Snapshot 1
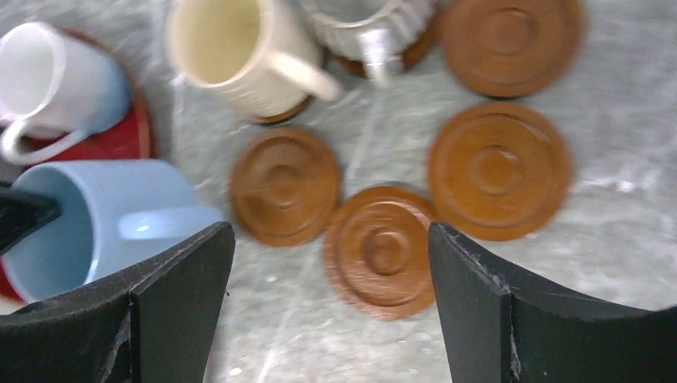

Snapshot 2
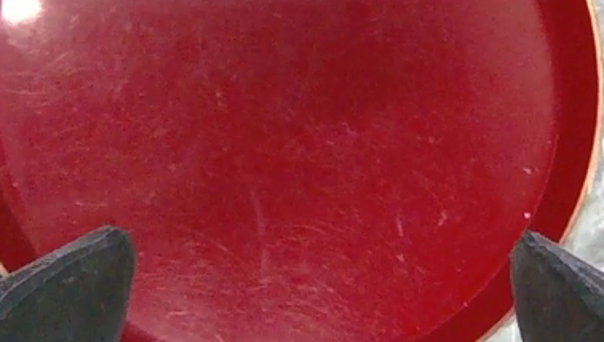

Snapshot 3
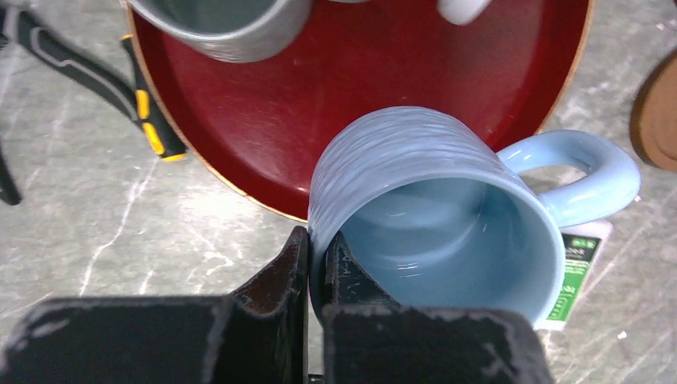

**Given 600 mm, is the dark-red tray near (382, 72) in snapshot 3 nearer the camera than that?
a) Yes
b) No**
a

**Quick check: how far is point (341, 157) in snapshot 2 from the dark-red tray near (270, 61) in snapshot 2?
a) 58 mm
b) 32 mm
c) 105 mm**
a

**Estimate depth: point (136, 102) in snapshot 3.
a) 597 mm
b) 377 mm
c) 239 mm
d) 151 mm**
c

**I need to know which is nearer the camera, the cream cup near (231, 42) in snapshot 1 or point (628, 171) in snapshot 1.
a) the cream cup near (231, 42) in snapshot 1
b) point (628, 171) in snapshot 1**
b

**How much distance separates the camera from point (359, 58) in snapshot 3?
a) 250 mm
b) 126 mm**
a

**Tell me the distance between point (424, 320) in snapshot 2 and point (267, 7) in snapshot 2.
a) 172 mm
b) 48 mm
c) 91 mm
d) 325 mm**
a

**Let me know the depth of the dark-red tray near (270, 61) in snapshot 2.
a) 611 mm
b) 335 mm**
b

